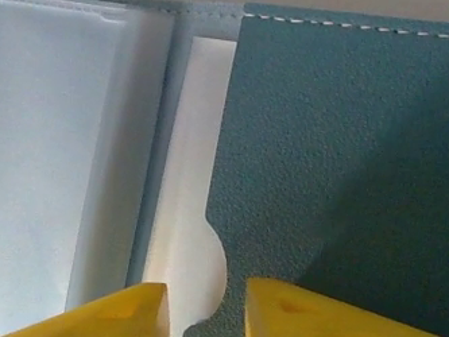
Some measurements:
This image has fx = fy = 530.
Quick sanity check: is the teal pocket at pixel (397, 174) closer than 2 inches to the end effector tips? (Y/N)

Y

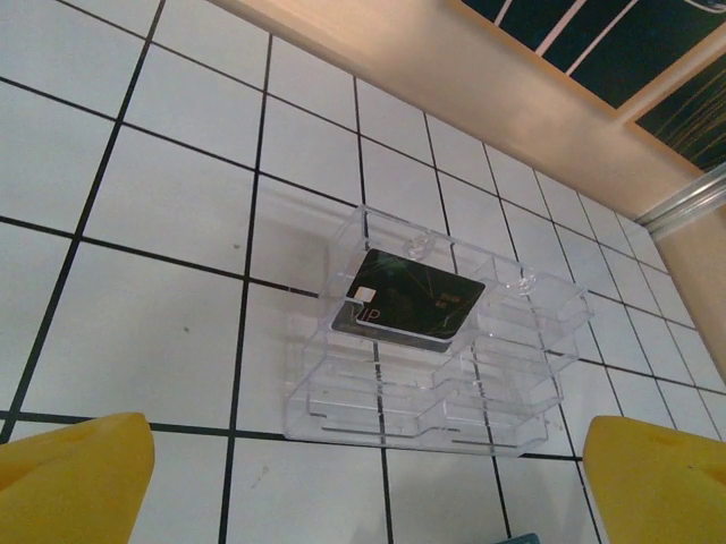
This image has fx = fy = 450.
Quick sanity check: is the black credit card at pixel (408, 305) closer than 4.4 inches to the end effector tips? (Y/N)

N

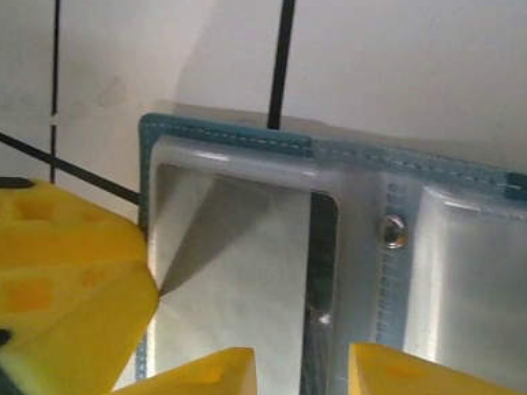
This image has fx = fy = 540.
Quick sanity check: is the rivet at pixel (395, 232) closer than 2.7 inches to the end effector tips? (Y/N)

Y

